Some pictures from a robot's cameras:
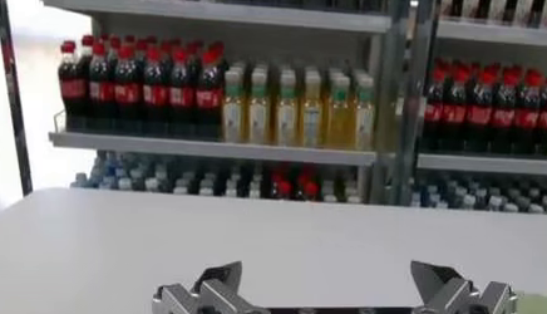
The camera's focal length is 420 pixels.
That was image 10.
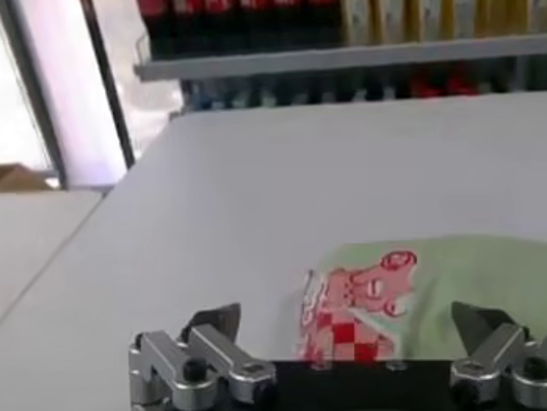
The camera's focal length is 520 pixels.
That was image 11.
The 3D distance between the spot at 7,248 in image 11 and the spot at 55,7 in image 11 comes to 164.2 cm.
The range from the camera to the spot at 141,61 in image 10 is 114.9 cm.
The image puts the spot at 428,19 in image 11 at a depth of 102.6 cm.
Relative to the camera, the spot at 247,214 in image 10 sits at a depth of 58.3 cm.
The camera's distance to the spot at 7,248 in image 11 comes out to 41.1 cm.
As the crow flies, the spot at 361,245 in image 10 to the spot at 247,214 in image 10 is 16.4 cm.
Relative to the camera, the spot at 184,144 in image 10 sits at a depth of 114.6 cm.
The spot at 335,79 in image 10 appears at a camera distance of 113.1 cm.
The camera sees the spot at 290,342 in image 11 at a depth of 29.3 cm.
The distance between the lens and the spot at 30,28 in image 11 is 184.2 cm.
